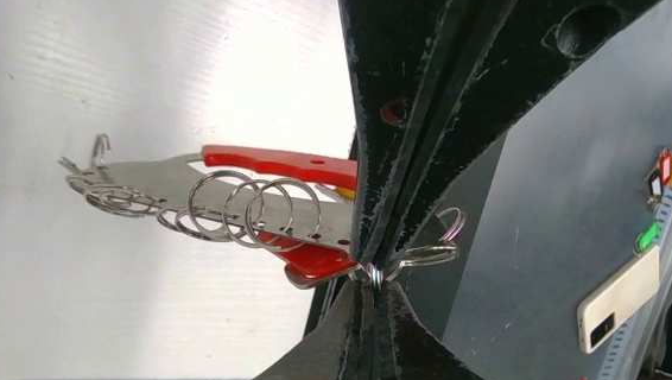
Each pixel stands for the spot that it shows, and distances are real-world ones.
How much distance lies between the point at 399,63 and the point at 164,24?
26.0cm

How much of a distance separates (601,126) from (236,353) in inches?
17.12

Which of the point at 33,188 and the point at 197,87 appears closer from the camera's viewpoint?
the point at 33,188

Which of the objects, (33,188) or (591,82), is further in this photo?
(591,82)

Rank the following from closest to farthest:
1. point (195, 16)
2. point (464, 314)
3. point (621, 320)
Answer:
point (195, 16) < point (464, 314) < point (621, 320)

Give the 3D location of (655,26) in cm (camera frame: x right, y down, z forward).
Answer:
(35.2, -18.0, 54.8)

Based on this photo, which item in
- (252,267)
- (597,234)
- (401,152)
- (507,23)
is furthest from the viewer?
(597,234)

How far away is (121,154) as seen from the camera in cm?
31.0

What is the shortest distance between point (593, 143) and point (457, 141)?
0.515 meters

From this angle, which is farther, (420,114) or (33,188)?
(33,188)

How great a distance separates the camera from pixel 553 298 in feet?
1.854

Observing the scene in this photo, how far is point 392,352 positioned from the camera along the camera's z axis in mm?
88

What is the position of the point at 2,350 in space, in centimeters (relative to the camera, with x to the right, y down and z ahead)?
(-18.8, 9.1, 30.1)

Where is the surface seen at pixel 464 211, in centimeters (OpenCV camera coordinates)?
(11.7, 2.0, 46.0)

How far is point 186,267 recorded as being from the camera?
0.344 metres

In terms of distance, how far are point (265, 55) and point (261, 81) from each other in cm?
1.6

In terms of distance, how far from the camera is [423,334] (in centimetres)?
9.7

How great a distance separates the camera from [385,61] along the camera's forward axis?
8.1cm

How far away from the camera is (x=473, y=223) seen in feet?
1.537

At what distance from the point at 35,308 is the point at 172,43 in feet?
0.560

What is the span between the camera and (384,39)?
7.8 centimetres

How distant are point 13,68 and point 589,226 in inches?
21.57

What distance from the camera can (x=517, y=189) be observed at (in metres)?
0.490
